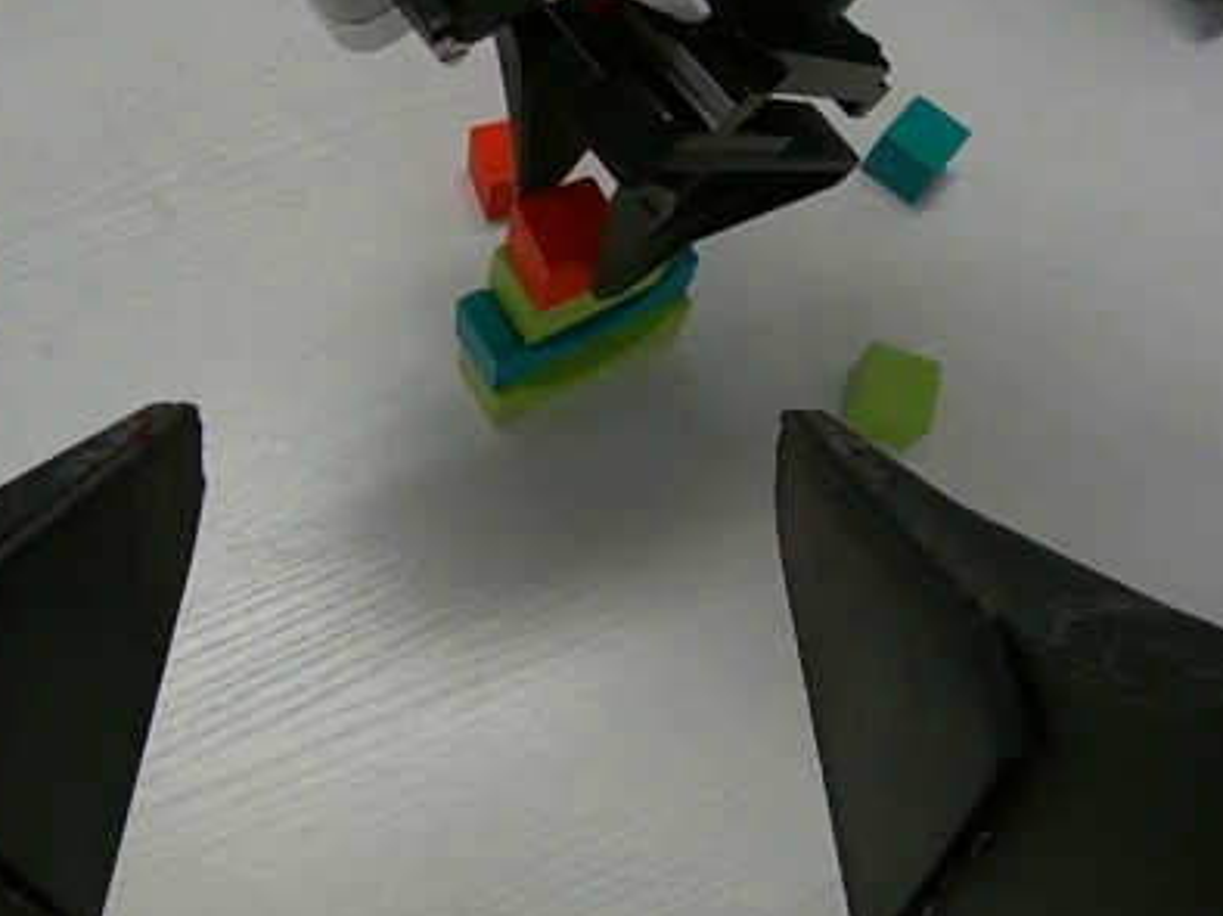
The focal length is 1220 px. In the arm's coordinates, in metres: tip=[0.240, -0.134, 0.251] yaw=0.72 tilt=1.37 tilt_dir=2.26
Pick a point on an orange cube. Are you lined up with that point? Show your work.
Orange cube: pixel (560, 225)
Where the gripper would land if lowered vertically: (411, 733)
Offset right in the picture ≈ 0.032 m
Offset up in the picture ≈ 0.122 m
Picture right, in the arm's axes = (cos(yaw), sin(yaw)) = (cos(0.72), sin(0.72)) = (0.752, 0.659)
Picture up, in the arm's axes = (-sin(yaw), cos(yaw)) = (-0.659, 0.752)
Move = offset right × picture right + offset up × picture up = 0.032 × (0.752, 0.659) + 0.122 × (-0.659, 0.752) = (-0.056, 0.113) m
New position = tip + move = (0.240, -0.134) + (-0.056, 0.113) = (0.184, -0.021) m
Length of the move = √((-0.056)² + 0.113²) = 0.126 m
Lined up (within 0.02 m)? 0.126 ≥ 0.02, so no
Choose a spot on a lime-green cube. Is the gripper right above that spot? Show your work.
Lime-green cube: pixel (892, 386)
Where the gripper would land if lowered vertically: (411, 733)
Offset right in the picture ≈ 0.153 m
Offset up in the picture ≈ 0.108 m
Picture right, in the arm's axes = (cos(yaw), sin(yaw)) = (cos(0.72), sin(0.72)) = (0.752, 0.659)
Picture up, in the arm's axes = (-sin(yaw), cos(yaw)) = (-0.659, 0.752)
Move = offset right × picture right + offset up × picture up = 0.153 × (0.752, 0.659) + 0.108 × (-0.659, 0.752) = (0.044, 0.182) m
New position = tip + move = (0.240, -0.134) + (0.044, 0.182) = (0.284, 0.048) m
Length of the move = √(0.044² + 0.182²) = 0.187 m
Lined up (within 0.02 m)? 0.187 ≥ 0.02, so no
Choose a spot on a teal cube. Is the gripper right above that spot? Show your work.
Teal cube: pixel (926, 138)
Where the gripper would land if lowered vertically: (411, 733)
Offset right in the picture ≈ 0.179 m
Offset up in the picture ≈ 0.207 m
Picture right, in the arm's axes = (cos(yaw), sin(yaw)) = (cos(0.72), sin(0.72)) = (0.752, 0.659)
Picture up, in the arm's axes = (-sin(yaw), cos(yaw)) = (-0.659, 0.752)
Move = offset right × picture right + offset up × picture up = 0.179 × (0.752, 0.659) + 0.207 × (-0.659, 0.752) = (-0.002, 0.274) m
New position = tip + move = (0.240, -0.134) + (-0.002, 0.274) = (0.238, 0.140) m
Length of the move = √((-0.002)² + 0.274²) = 0.274 m
Lined up (within 0.02 m)? 0.274 ≥ 0.02, so no
